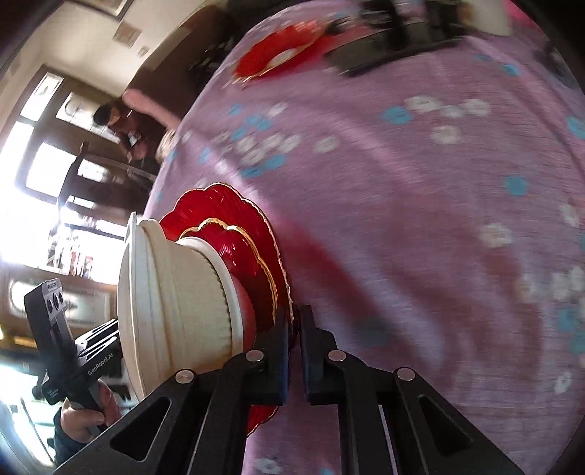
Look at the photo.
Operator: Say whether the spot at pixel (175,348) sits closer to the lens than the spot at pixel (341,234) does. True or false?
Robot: true
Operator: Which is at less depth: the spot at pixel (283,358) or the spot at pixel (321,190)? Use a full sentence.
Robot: The nearer to the camera, of the spot at pixel (283,358) and the spot at pixel (321,190), is the spot at pixel (283,358).
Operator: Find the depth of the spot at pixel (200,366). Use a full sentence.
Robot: Seen from the camera, the spot at pixel (200,366) lies at a depth of 9.4 centimetres.
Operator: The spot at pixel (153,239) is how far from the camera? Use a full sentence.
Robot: In this image, the depth of the spot at pixel (153,239) is roughly 9.7 centimetres.
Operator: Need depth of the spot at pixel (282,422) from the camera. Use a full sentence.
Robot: The distance from the camera to the spot at pixel (282,422) comes out to 14.2 centimetres.
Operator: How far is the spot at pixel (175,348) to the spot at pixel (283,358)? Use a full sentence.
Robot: The distance of the spot at pixel (175,348) from the spot at pixel (283,358) is about 4.9 centimetres.
